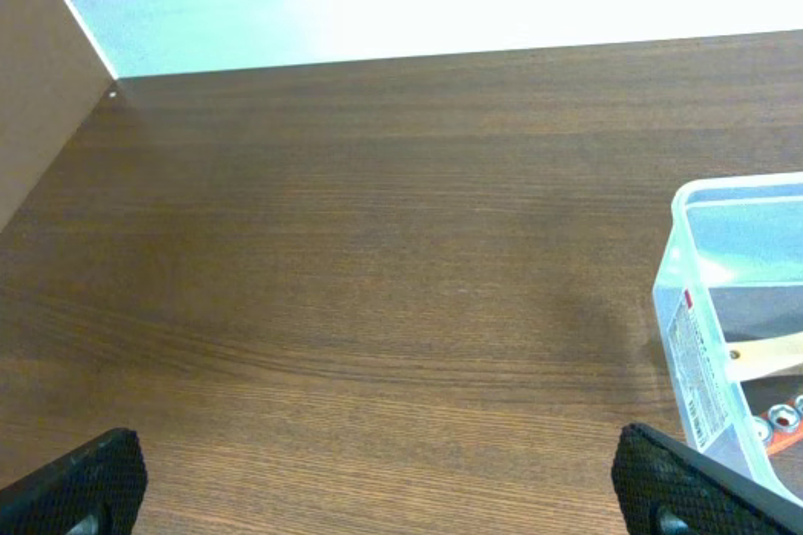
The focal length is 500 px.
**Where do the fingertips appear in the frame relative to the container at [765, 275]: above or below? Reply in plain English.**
The fingertips appear below the container at [765, 275] in the frame.

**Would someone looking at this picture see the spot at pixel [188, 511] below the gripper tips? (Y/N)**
Y.

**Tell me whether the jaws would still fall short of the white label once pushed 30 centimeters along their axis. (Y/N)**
N

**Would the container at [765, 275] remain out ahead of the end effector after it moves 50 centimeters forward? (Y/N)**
N

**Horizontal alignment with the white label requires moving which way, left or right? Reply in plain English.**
Measured against the claw, the white label lies right.

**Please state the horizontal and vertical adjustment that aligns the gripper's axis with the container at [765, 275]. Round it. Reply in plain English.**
To center the container at [765, 275] on the tool axis, the gripper moves 27 centimeters right and 8 centimeters down.

